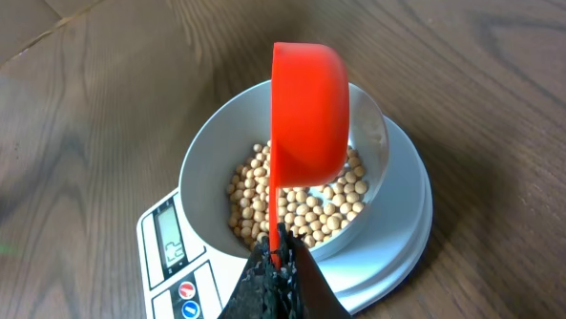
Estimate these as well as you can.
Question: Do you think point (106, 13) or point (166, 57) is closer to the camera?
A. point (166, 57)
B. point (106, 13)
Answer: A.

Question: depth from camera for point (80, 148)
A. 0.175 meters
B. 0.264 meters
C. 0.400 meters
Answer: C.

Question: I want to know how far point (106, 13) is from point (166, 57).
A. 0.357 meters
B. 1.210 meters
C. 0.657 meters
Answer: A.

Question: Find the depth of point (71, 95).
A. 1.075 meters
B. 0.500 meters
Answer: B.

Question: Distance of point (497, 145) from camera < 0.3 meters?
A. No
B. Yes
Answer: B.

